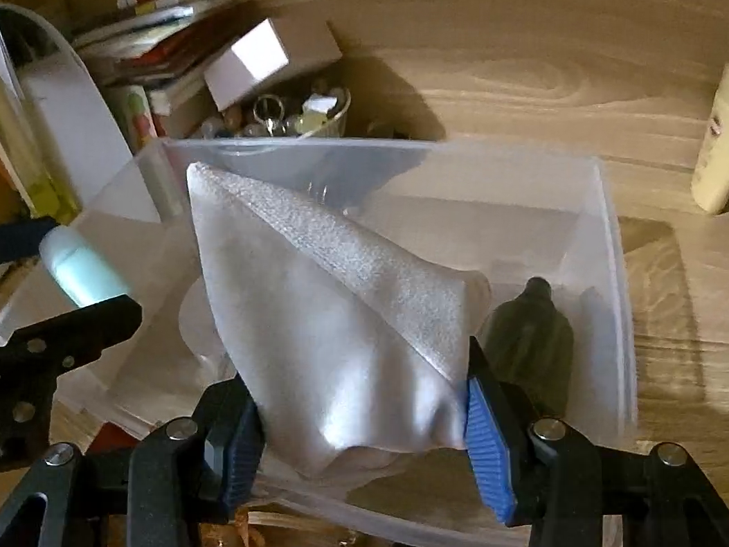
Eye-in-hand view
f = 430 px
| the white cloth - width | 2.4 inches |
| range to the white cloth | 3.9 inches |
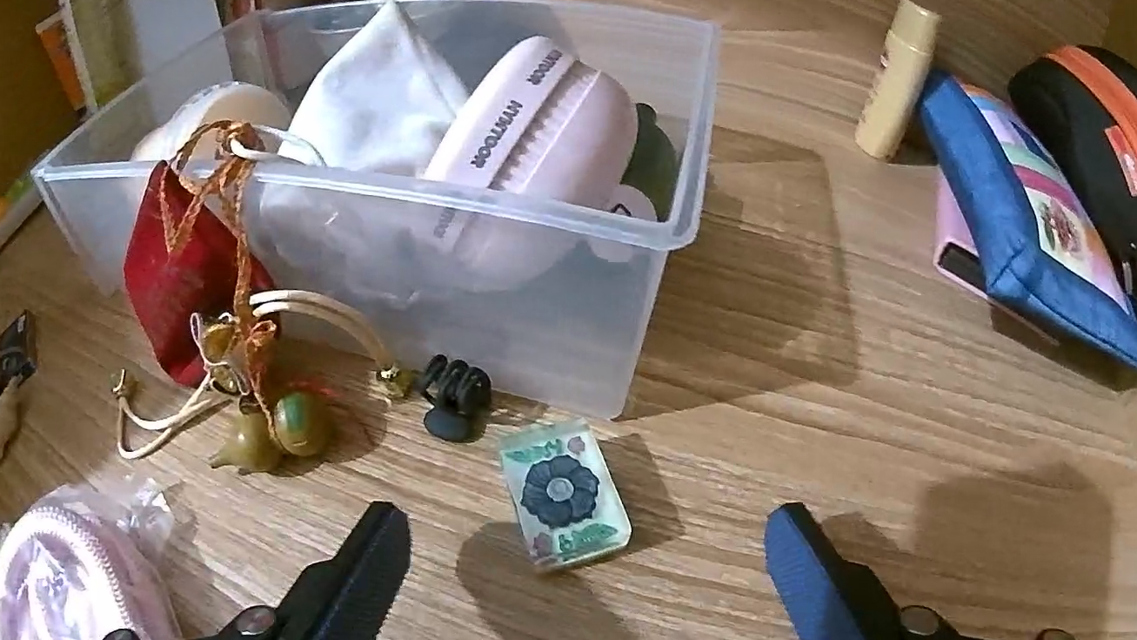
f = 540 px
| the dark flower near (558, 495) - width | 0.8 inches |
| range to the dark flower near (558, 495) | 5.1 inches |
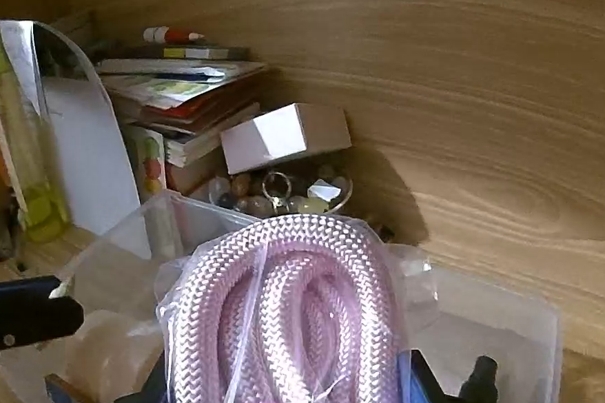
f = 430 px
| the small white box - width | 1.3 inches |
| range to the small white box | 10.6 inches |
